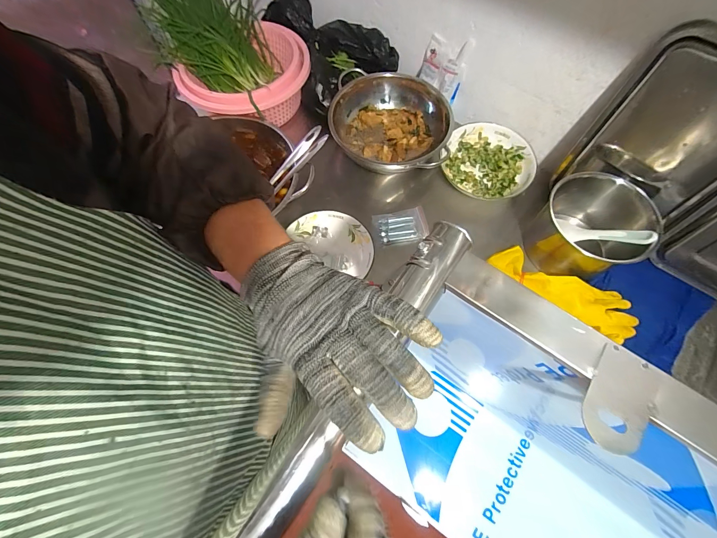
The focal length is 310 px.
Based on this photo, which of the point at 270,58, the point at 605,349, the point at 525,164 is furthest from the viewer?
the point at 270,58

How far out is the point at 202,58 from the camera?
683mm

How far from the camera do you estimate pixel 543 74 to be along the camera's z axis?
1.962ft

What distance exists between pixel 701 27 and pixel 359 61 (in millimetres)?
590

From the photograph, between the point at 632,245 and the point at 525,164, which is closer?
the point at 632,245

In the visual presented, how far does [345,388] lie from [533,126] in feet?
2.371

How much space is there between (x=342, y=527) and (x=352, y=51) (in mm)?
868

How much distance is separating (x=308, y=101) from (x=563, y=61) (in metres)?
0.510

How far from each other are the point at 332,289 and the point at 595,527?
1.681 ft

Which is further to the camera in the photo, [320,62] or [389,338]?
[320,62]

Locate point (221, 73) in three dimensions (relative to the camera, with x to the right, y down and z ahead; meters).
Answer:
(-0.302, -0.431, 0.692)

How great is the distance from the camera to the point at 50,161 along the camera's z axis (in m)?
0.185

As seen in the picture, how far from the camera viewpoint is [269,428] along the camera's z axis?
0.216 meters

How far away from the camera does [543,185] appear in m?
0.694

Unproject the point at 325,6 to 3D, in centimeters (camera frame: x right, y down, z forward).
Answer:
(-8.7, -69.2, 82.7)

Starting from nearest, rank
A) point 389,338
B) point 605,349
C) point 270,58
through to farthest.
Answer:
point 389,338 < point 605,349 < point 270,58

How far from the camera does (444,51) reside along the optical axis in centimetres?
66.3

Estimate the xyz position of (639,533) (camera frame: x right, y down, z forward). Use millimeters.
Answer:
(377, 356, 421)

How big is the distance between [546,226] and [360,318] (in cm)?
52.7

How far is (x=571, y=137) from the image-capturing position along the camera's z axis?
625mm

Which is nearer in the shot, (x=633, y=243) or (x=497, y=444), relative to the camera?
(x=497, y=444)

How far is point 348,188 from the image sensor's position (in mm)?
698

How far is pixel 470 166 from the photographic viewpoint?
696 millimetres
